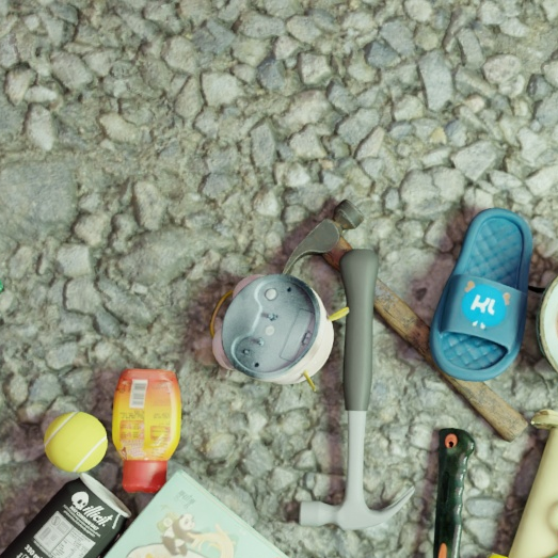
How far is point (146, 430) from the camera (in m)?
1.043
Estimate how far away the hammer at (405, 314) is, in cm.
111.2
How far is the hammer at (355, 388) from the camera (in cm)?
108.2
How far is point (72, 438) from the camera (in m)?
1.020
